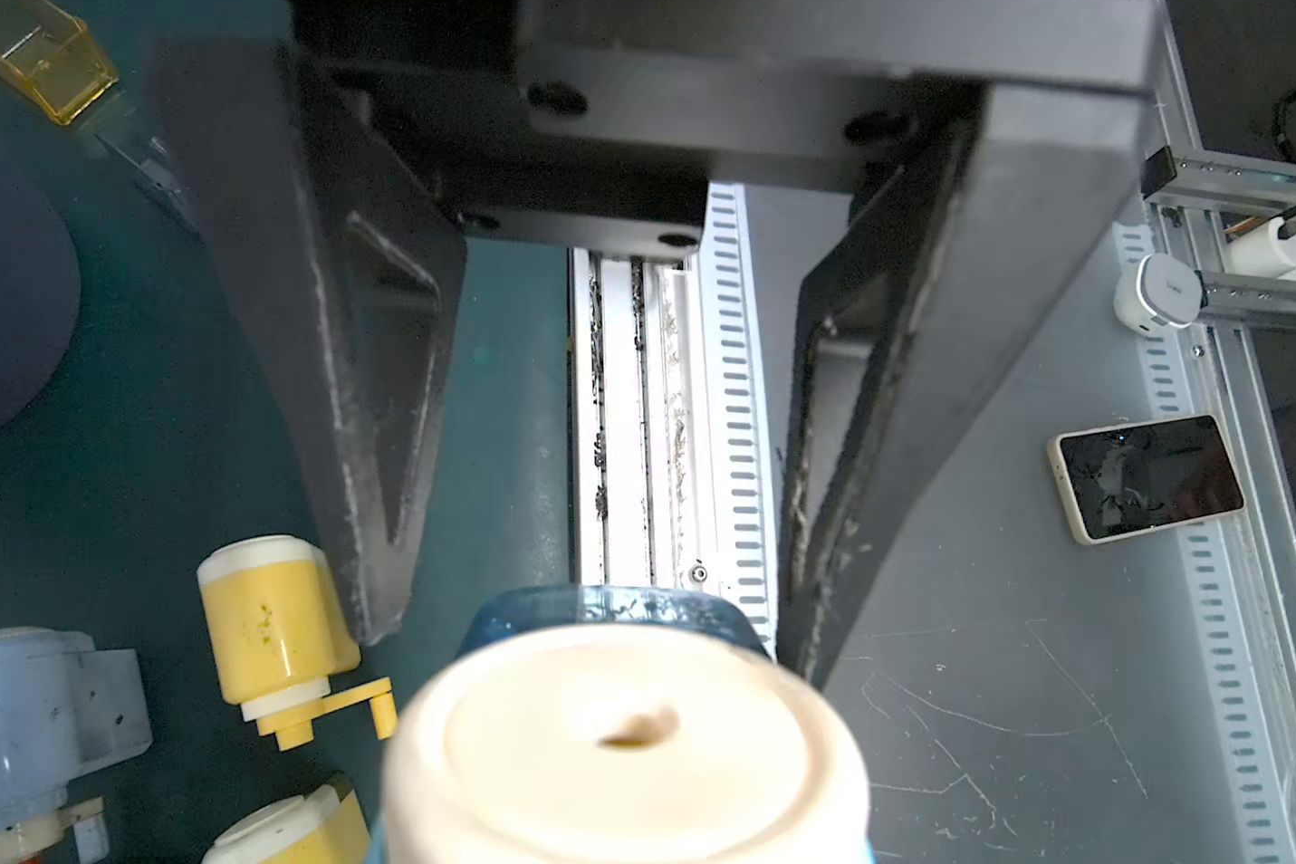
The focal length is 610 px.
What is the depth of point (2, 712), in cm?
23.6
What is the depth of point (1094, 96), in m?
0.06
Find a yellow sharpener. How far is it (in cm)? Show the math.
Pixel: (272, 604)
Edge pixels: (273, 536), (313, 719)
Span in the image = √((313 − 273)² + (719 − 536)²) = 187 px
Physical span ≈ 7.8 cm
Depth = focal length × physical span ÷ span in the image = 610 × 7.8 ÷ 187 = 25.4 cm
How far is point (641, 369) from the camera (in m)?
0.41
